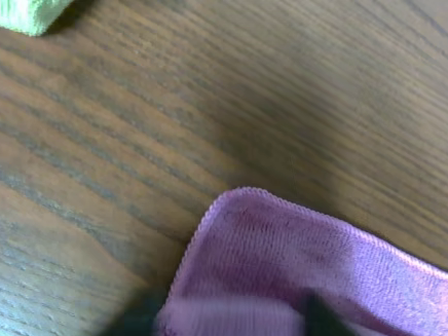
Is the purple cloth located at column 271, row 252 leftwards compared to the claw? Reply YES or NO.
NO.
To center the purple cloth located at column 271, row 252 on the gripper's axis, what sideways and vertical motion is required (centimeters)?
2.2 centimeters to the right, 2.1 centimeters down.
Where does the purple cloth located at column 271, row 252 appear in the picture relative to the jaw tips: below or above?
Above.
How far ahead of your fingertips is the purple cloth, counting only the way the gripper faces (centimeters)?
5.2 centimeters.
